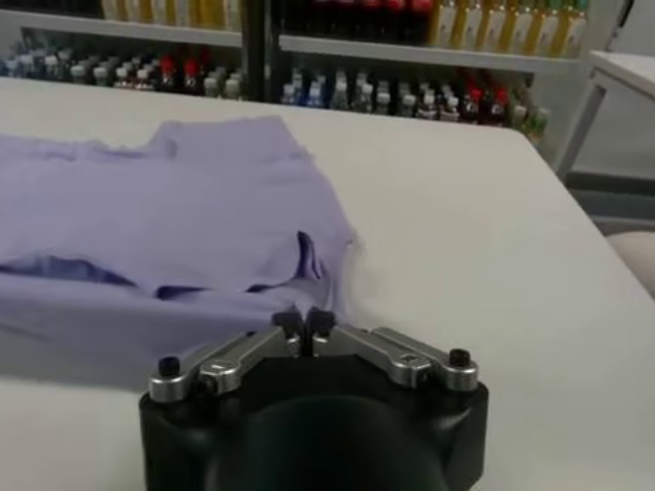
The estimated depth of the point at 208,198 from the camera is 39.2 cm.
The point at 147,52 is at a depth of 157.0 cm.
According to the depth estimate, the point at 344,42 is 129.3 cm from the camera.
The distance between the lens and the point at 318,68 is 157.7 cm.
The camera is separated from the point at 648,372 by 29.7 cm.
